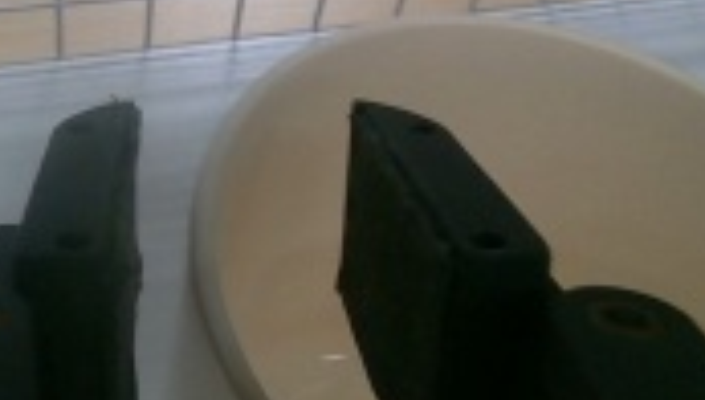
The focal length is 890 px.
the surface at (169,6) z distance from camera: 27.4 cm
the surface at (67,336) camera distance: 7.2 cm
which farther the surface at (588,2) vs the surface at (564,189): the surface at (588,2)
